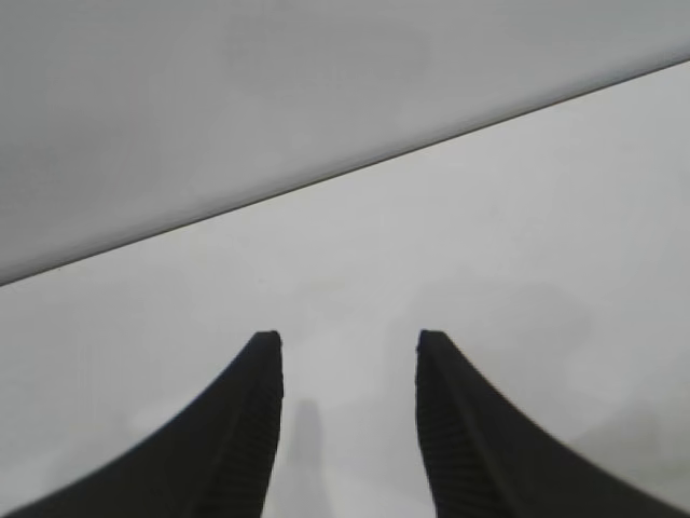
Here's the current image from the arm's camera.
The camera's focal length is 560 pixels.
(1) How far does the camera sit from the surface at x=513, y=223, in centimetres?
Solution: About 33.9 centimetres
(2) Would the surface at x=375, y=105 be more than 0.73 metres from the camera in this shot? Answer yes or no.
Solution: No
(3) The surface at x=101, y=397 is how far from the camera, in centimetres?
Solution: About 25.9 centimetres
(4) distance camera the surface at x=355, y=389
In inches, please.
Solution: About 11.0 inches
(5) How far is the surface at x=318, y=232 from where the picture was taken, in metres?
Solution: About 0.315 metres
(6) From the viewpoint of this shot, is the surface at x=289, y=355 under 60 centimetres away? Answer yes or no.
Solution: Yes
